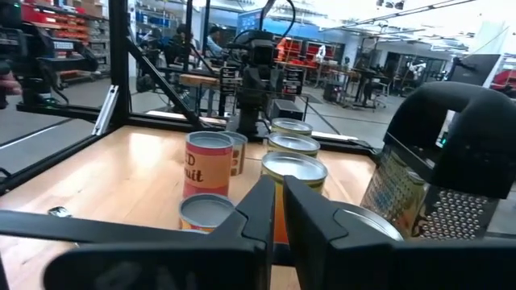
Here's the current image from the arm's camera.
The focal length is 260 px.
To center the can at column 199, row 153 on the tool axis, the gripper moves 7.9 centimetres to the left and 6.4 centimetres down.
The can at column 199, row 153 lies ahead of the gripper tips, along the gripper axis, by 19.5 centimetres.
